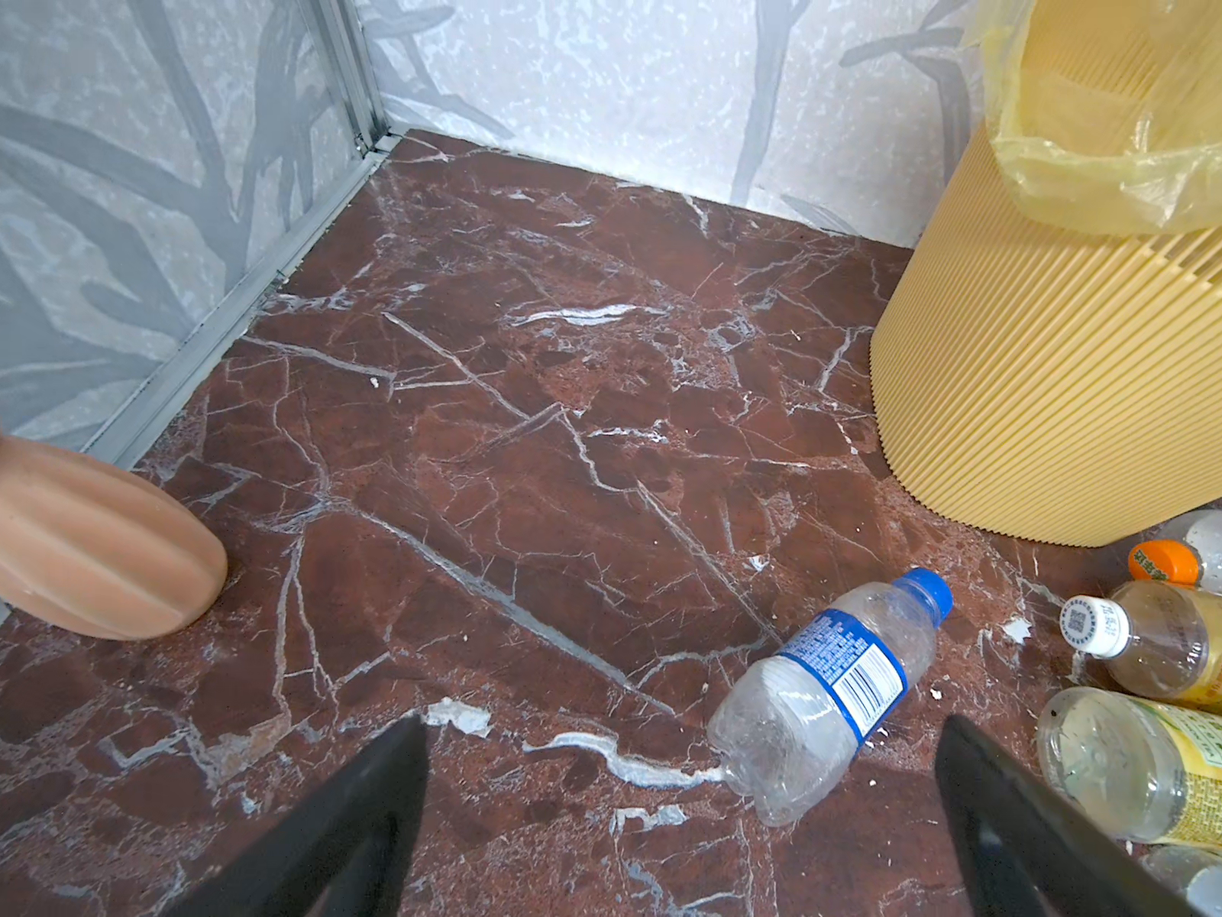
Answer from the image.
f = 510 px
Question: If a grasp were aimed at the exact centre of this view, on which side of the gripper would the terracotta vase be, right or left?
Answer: Left

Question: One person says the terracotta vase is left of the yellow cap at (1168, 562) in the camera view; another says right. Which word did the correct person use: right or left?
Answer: Left

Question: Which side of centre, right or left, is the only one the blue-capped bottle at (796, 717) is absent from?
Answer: Left

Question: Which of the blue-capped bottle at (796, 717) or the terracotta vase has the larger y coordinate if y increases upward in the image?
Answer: The terracotta vase

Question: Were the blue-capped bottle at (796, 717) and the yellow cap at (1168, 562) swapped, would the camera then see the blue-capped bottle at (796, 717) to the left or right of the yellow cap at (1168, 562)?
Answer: Right

